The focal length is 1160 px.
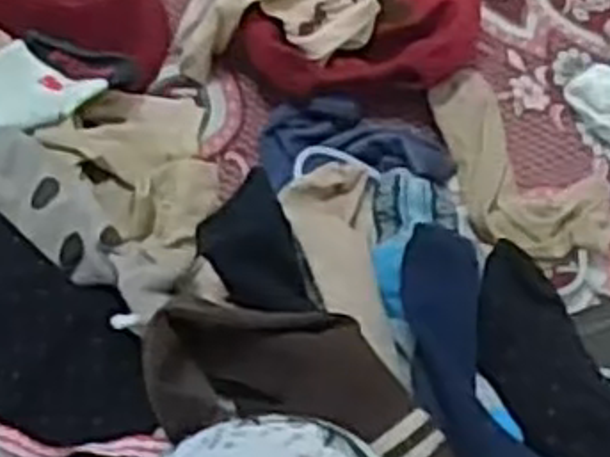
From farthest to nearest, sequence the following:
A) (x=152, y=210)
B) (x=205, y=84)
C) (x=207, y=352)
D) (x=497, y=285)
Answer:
(x=205, y=84)
(x=152, y=210)
(x=497, y=285)
(x=207, y=352)

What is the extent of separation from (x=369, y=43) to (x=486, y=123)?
3.38 inches

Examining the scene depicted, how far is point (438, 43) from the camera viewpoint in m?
0.68

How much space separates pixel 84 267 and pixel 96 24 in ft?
0.71

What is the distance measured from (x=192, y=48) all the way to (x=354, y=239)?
7.81 inches

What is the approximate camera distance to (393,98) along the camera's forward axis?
0.70 m

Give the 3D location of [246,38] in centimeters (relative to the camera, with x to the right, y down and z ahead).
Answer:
(-3.4, -11.2, 68.9)

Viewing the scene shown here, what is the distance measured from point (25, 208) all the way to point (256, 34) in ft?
0.63

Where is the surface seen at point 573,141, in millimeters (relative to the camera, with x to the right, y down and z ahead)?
(166, -54, 709)

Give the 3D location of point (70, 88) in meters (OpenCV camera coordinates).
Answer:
(-0.130, -0.078, 0.651)

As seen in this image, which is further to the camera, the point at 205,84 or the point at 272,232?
the point at 205,84

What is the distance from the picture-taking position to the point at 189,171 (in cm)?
63.5

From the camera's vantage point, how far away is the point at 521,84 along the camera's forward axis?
0.74 meters

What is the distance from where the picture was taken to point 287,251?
0.56 meters

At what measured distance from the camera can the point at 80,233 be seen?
559 millimetres

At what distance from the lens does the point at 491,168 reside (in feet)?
2.20

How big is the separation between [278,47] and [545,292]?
0.22m

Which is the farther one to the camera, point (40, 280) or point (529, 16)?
point (529, 16)

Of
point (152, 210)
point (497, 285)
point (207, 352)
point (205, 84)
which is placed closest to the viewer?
point (207, 352)

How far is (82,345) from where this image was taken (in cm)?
54.3

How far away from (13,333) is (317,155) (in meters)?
0.20

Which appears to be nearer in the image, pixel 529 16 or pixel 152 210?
pixel 152 210

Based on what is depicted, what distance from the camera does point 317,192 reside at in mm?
597
